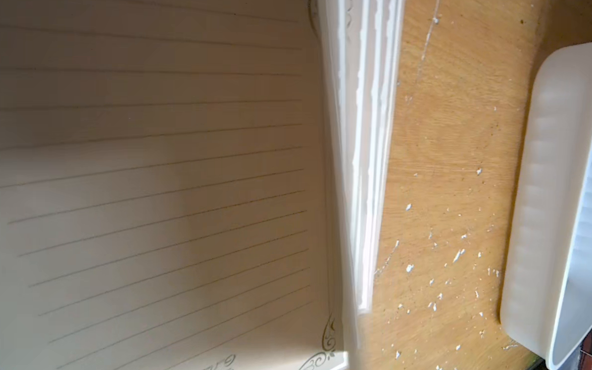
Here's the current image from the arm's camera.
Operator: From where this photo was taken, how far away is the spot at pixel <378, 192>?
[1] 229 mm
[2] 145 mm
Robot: 1
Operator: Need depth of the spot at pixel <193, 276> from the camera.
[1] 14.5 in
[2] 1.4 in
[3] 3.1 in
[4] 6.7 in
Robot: 4
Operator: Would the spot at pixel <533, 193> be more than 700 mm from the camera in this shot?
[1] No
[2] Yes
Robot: 1
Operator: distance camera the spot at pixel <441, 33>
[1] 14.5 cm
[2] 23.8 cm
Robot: 2
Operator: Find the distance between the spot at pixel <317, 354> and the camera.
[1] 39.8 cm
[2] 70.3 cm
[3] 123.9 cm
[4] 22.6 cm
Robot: 4
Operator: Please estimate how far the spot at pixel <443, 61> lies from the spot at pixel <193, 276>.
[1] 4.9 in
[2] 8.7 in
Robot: 2
